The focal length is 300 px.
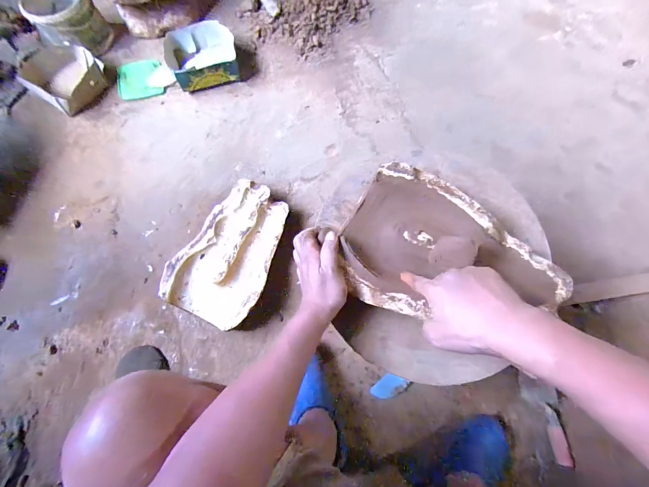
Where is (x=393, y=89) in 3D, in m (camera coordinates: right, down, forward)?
(0.215, -0.481, 0.931)

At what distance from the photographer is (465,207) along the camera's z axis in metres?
0.467

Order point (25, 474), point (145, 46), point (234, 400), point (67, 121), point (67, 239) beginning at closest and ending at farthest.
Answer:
point (234, 400) < point (25, 474) < point (67, 239) < point (67, 121) < point (145, 46)

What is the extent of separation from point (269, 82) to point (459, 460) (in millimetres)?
1143

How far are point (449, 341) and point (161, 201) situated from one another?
2.650 ft

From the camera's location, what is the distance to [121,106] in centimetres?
89.2

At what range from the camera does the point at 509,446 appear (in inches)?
26.31

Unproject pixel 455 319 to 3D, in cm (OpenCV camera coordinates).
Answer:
(14.5, 8.4, 32.9)

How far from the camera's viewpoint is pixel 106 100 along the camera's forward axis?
2.934 ft

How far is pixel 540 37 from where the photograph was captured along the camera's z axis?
106.7cm

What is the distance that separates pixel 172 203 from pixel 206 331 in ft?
1.205

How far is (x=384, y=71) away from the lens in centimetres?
95.3

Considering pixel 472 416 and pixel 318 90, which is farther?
pixel 318 90

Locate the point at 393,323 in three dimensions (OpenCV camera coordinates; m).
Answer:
(0.115, 0.132, 0.495)

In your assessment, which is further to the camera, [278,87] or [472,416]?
[278,87]

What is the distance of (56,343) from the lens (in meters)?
0.697

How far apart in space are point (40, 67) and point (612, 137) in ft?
5.783

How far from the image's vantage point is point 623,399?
0.774 feet

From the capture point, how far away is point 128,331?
711 mm

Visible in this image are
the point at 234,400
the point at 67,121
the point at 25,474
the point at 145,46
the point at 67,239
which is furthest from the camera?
the point at 145,46

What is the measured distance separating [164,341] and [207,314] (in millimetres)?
138

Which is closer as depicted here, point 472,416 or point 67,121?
point 472,416

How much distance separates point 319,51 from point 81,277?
94.4 centimetres
